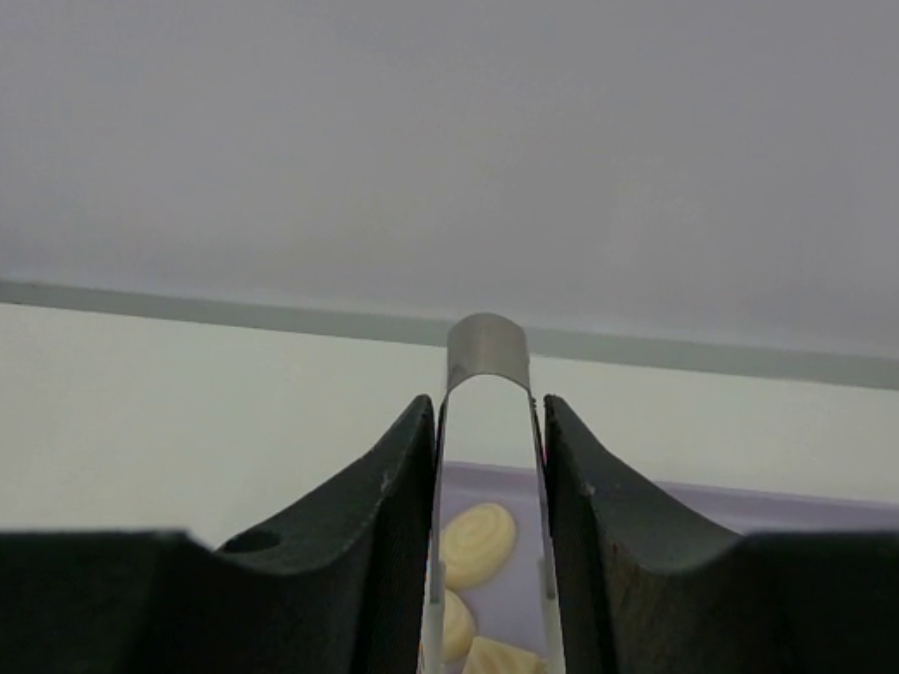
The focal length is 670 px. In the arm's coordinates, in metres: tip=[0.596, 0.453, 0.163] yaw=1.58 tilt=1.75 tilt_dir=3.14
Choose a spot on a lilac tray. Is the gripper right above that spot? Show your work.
Lilac tray: pixel (506, 607)
Where the gripper would land: (519, 669)
Gap right in the picture: about -0.005 m
Gap up in the picture: about 0.027 m
Picture right, in the arm's axes = (cos(yaw), sin(yaw)) = (cos(1.58), sin(1.58)) = (-0.009, 1.000)
Picture up, in the arm's axes = (-sin(yaw), cos(yaw)) = (-1.000, -0.009)
Move = gap right * picture right + gap up * picture up = -0.005 * (-0.009, 1.000) + 0.027 * (-1.000, -0.009) = (-0.027, -0.005) m
New position = tip + move = (0.596, 0.453) + (-0.027, -0.005) = (0.569, 0.448) m
Distance to move = sqrt((-0.027)^2 + (-0.005)^2) = 0.027 m
Lined up (within 0.02 m)? 0.027 >= 0.02, so no
